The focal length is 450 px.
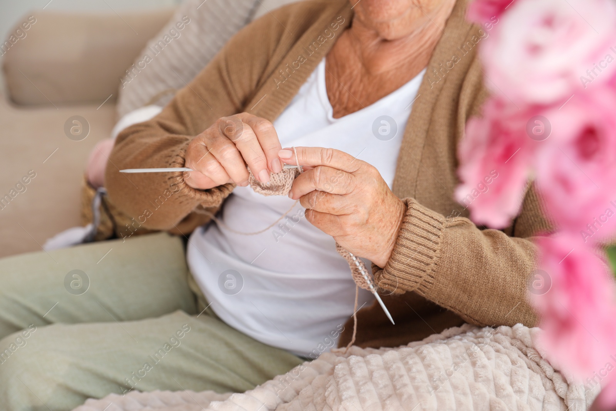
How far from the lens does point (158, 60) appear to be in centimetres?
154

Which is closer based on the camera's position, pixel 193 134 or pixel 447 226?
pixel 447 226

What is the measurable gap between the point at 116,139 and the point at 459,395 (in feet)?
2.90

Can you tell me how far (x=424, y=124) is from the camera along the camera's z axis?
843 mm

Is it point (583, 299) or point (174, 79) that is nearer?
point (583, 299)

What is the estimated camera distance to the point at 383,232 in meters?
0.66

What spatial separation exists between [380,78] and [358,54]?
2.9 inches

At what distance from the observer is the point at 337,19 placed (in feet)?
3.24

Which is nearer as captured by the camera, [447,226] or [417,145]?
[447,226]

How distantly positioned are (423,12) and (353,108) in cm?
21

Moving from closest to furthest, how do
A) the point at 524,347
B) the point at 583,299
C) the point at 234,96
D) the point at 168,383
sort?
the point at 583,299
the point at 524,347
the point at 168,383
the point at 234,96

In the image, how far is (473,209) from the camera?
246 mm

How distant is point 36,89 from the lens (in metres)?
1.90

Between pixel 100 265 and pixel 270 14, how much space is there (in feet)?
2.26

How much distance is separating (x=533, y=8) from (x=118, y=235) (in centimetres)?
122

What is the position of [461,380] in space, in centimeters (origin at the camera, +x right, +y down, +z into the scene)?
(18, 21, 53)

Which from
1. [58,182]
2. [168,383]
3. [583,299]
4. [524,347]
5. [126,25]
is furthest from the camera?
[126,25]

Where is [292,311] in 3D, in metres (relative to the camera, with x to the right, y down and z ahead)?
(-0.03, 0.21, 0.90)

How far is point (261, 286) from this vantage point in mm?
930

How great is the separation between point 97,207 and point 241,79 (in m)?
0.54

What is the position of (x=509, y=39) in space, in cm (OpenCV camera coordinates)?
(9, -7, 20)

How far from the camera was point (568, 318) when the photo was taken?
0.70ft

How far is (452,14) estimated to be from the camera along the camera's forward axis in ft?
2.94
